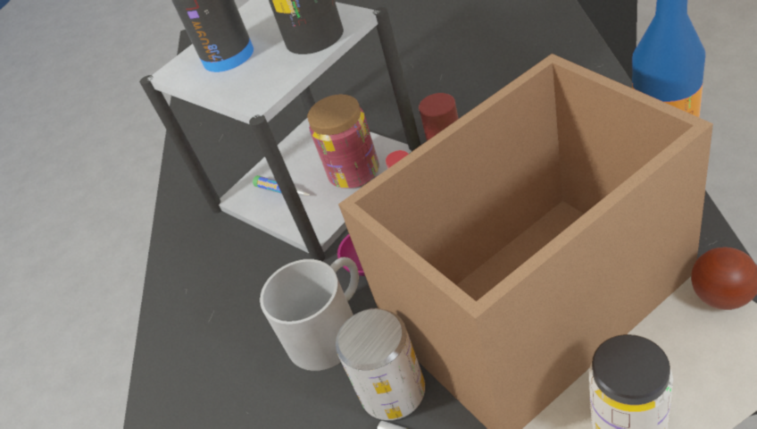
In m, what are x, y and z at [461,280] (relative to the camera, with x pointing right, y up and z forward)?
(0.101, -0.081, 0.884)

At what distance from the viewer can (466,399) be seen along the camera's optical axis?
29.53 inches

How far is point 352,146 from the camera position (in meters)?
0.979

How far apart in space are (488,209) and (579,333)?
196 millimetres

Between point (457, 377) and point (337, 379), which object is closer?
point (457, 377)

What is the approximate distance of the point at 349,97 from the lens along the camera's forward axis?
99.0 centimetres

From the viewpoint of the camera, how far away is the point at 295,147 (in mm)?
1133

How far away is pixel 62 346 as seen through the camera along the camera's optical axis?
6.908 ft

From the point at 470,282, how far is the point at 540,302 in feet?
0.822

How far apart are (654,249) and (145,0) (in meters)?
3.430

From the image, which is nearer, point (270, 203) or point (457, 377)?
point (457, 377)

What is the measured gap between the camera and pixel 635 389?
0.625 metres

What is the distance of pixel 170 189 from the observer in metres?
1.155

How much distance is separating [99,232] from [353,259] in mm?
1737

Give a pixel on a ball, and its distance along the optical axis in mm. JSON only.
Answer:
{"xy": [725, 278], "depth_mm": 737}

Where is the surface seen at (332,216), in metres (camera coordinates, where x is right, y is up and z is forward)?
(-0.064, -0.003, 1.005)

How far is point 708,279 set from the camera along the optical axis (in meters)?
0.748

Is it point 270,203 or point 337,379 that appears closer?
point 337,379
